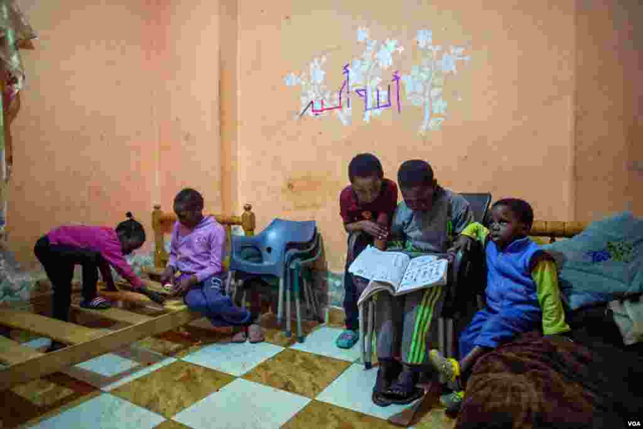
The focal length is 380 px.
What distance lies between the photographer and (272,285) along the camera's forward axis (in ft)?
8.16

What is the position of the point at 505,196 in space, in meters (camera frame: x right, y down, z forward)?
(1.02, -0.10, 2.10)

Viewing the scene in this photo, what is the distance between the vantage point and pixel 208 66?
10.0ft

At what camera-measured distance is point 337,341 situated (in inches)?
86.2

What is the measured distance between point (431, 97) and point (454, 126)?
233 millimetres

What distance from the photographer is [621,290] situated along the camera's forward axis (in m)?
1.41

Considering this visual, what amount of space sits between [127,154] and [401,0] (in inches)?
95.5

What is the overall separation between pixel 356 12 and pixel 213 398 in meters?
2.44

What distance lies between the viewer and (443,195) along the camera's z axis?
1.81m

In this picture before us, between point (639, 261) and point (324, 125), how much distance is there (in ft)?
6.35

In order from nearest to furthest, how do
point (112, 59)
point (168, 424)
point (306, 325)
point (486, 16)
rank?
point (168, 424) < point (486, 16) < point (306, 325) < point (112, 59)

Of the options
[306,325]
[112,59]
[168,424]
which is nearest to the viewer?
[168,424]

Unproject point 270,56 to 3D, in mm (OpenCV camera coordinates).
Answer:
(-398, -1230, 2945)

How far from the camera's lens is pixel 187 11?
3189 millimetres

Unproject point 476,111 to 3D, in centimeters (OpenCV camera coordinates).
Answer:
(89, -59, 217)

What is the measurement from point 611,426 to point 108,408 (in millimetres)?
1688

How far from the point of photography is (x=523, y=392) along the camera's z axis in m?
1.02

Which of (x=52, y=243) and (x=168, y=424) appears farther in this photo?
(x=52, y=243)

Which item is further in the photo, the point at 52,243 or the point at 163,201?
the point at 163,201

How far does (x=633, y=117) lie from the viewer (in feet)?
5.88

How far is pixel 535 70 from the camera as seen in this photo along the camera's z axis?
6.53 ft

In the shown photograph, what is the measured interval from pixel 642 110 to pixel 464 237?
1.09 m

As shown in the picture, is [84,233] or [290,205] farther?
[290,205]
